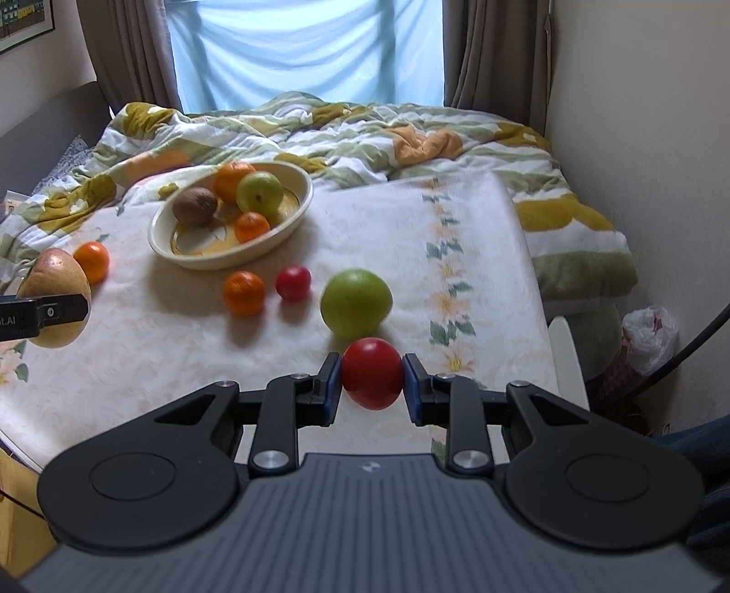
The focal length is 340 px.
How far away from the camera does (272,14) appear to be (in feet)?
3.71

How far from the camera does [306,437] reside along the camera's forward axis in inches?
8.07

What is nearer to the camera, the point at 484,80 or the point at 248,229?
the point at 248,229

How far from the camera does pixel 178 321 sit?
0.902ft

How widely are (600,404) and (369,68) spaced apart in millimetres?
1523

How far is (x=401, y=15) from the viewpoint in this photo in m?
1.13

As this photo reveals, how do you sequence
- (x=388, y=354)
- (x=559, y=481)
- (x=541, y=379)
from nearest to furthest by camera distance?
(x=559, y=481), (x=388, y=354), (x=541, y=379)

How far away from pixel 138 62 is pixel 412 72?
1.30 m

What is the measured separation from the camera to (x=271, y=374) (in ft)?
0.78

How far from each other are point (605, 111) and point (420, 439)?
1.01 metres

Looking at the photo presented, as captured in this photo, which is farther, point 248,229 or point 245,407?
point 248,229

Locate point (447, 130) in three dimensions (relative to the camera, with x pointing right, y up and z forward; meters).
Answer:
(0.227, 0.435, 0.903)

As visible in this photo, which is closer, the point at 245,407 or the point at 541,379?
the point at 245,407

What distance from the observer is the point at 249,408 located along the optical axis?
0.286ft

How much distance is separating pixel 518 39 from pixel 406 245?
1.25 metres

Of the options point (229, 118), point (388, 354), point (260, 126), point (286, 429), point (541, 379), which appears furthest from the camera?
point (260, 126)

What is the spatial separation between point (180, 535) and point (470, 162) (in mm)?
925

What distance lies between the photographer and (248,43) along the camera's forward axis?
48.26 inches

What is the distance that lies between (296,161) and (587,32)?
3.219 ft

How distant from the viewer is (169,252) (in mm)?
326

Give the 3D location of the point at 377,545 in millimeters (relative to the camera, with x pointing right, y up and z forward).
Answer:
(1, -37, 37)

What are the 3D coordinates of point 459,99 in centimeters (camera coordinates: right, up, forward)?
(37.9, 75.9, 125.4)

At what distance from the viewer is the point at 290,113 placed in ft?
3.58
